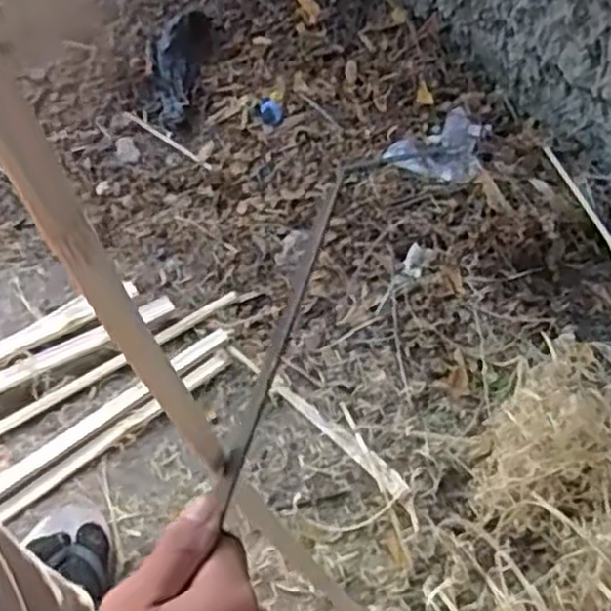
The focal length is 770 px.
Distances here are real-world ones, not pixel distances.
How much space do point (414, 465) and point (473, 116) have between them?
1.762ft

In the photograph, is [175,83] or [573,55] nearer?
[573,55]

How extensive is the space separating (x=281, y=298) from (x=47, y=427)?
328mm

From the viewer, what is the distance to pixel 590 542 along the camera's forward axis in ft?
2.36

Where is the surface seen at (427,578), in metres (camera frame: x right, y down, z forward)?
(0.127, 0.286, 0.790)

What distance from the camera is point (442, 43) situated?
47.70 inches

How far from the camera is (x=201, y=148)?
3.801ft

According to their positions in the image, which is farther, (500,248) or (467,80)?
(467,80)

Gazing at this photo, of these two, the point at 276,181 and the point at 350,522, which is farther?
the point at 276,181

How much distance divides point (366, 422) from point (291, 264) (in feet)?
0.81

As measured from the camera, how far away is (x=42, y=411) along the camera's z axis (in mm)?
921

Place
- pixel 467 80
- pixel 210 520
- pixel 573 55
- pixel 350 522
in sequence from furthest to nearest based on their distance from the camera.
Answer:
pixel 467 80 → pixel 573 55 → pixel 350 522 → pixel 210 520

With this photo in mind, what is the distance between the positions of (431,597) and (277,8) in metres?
0.94

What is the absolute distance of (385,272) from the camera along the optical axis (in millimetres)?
998

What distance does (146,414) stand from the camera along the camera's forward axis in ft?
3.01

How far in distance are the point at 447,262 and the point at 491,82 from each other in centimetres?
38.3

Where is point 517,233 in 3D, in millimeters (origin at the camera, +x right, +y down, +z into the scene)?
(270, -91, 966)

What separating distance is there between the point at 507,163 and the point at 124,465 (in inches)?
25.24

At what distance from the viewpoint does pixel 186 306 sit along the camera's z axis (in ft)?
3.36

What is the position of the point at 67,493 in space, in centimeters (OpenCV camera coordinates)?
(-26.3, 20.9, 85.9)

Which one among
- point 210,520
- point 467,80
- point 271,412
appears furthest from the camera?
point 467,80

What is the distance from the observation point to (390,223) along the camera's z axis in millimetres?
1023

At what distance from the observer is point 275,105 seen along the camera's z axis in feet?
3.90
